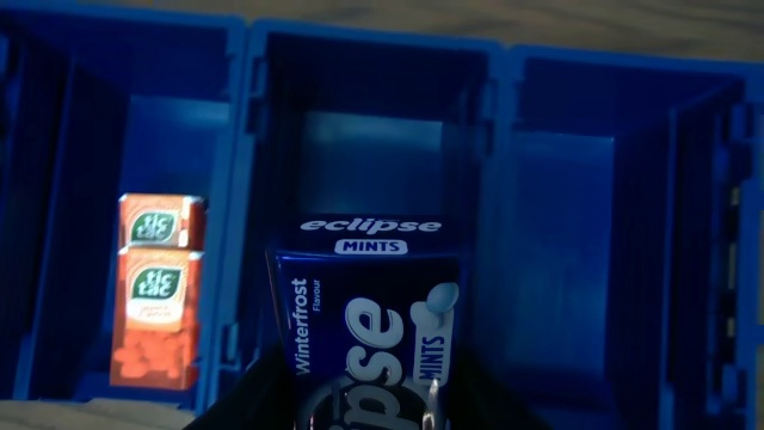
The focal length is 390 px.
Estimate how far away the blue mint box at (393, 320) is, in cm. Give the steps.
Physical span ≈ 3.0 cm
Edges: (280, 322), (458, 320)
Span in the image = sqrt((458 - 280)^2 + (322 - 320)^2) = 178 px
Depth = focal length * physical span / span in the image = 390 * 3.0 / 178 = 6.6 cm
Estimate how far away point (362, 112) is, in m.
0.224
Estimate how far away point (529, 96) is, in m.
0.183
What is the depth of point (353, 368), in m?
0.067
